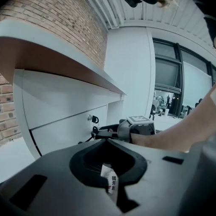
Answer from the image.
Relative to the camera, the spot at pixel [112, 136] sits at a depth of 15.4 cm.
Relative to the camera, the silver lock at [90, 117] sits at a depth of 19.6 cm.
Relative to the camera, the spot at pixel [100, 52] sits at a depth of 111.8 cm.
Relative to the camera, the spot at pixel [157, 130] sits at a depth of 123.5 cm.
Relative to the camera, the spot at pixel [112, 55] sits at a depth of 128.6 cm.
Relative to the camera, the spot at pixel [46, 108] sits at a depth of 7.4 cm.
